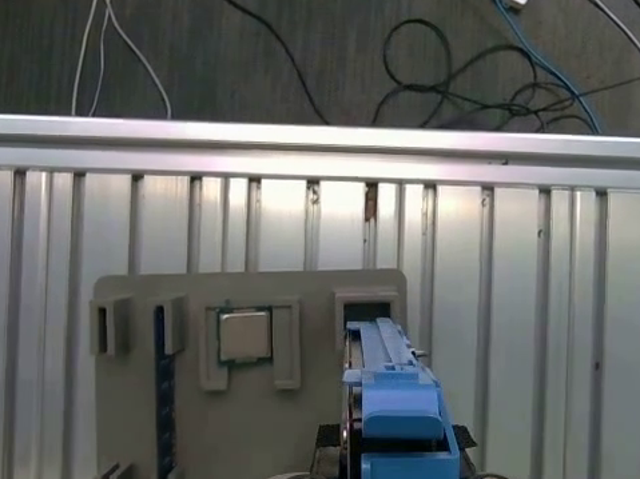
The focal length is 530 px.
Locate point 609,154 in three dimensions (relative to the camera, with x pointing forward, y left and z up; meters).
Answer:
(0.354, -0.201, 0.059)

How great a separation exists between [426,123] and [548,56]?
1.073ft

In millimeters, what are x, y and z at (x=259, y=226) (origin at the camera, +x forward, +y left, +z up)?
(366, 40, 9)

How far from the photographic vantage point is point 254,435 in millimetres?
351

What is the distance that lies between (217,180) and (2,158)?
0.485ft

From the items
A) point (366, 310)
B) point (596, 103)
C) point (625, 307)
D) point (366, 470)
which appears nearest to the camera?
point (366, 470)

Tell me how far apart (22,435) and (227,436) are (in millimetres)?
142

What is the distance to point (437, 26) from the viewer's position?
1.21m

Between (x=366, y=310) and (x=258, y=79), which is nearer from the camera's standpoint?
(x=366, y=310)

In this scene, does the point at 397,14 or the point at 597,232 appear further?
the point at 397,14

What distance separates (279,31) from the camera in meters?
1.23

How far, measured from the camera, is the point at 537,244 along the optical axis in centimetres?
35.8

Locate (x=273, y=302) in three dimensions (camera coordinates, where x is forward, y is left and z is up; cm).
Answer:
(34.8, 3.0, -4.1)

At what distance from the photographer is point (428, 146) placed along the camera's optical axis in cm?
36.1

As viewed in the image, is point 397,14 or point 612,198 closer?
point 612,198

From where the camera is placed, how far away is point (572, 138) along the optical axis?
14.01 inches

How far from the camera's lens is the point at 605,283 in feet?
1.16

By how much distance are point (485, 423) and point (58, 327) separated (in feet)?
0.98

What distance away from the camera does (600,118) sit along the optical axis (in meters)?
1.19

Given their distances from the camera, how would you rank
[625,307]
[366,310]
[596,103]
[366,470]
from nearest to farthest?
[366,470] → [366,310] → [625,307] → [596,103]

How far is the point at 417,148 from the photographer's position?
0.36 metres

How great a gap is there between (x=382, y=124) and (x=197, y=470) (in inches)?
38.72

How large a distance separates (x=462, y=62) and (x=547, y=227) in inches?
37.55
